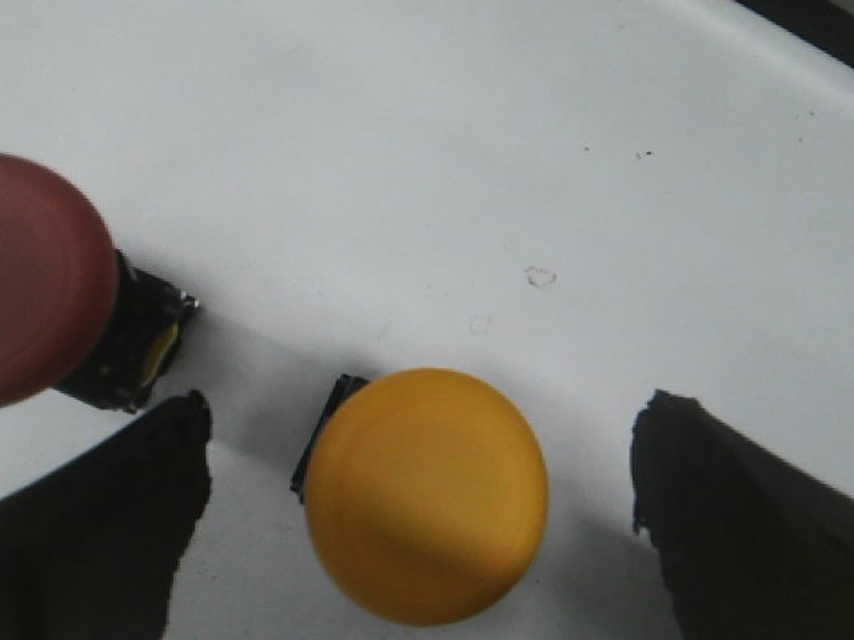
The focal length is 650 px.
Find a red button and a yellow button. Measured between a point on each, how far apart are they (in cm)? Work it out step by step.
Red button: pixel (42, 300), depth ≈ 9.6 cm
Yellow button: pixel (427, 496), depth ≈ 10.2 cm
Offset across the image ≈ 6.4 cm
Depth offset = 10.2 − 9.6 = 0.6 cm
Distance = √(offset across the image² + depth offset²) = √(6.4² + 0.6²) = 6.4 cm
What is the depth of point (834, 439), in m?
0.20
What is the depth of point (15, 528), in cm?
6.8
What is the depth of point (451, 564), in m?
0.10
